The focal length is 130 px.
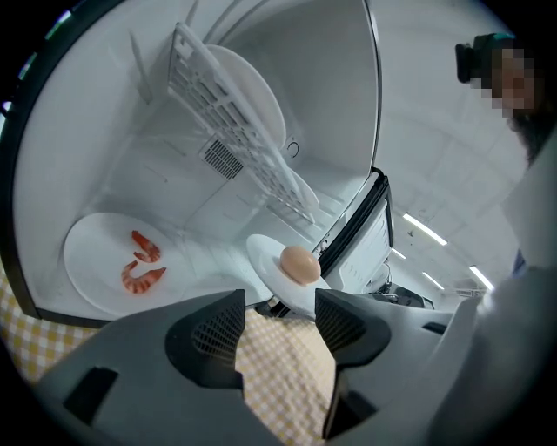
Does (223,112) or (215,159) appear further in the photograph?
(215,159)

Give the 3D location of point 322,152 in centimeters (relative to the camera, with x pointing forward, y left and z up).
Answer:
(33.7, -11.9, 20.2)

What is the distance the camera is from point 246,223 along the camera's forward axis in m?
0.393

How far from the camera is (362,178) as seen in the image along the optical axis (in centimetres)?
29.8

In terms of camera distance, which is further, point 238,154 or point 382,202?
point 382,202

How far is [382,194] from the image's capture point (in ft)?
0.915

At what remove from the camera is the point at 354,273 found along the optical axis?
0.402m

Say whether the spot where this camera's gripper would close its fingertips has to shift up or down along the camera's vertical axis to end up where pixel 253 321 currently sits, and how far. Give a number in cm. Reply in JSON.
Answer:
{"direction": "down", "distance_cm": 16.9}

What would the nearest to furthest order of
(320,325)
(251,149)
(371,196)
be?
1. (320,325)
2. (251,149)
3. (371,196)

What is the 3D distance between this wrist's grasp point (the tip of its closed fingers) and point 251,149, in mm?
168

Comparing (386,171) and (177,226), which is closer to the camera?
(177,226)

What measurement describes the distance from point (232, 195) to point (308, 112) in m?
0.270

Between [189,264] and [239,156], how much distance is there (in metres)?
0.231

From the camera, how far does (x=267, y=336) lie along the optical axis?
241mm

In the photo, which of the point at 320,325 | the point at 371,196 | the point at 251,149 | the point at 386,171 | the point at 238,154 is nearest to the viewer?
the point at 320,325

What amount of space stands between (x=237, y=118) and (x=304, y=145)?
1.020ft

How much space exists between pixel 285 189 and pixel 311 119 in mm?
202

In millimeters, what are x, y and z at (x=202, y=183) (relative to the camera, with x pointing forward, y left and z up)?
(247, 164, 86)

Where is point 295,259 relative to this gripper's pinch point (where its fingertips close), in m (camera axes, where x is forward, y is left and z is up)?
(0.048, -0.011, 0.010)

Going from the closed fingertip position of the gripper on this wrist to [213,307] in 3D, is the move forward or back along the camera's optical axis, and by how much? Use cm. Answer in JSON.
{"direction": "back", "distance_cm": 5.0}

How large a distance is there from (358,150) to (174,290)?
16.29 inches

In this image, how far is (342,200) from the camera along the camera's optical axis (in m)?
0.301

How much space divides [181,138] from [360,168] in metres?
0.393

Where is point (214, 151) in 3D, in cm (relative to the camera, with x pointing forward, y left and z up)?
(22.9, 13.2, 14.7)

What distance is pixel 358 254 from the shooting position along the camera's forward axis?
35.3cm

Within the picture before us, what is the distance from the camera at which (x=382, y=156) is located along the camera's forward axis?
2.330 m

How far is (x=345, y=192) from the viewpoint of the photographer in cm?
30.5
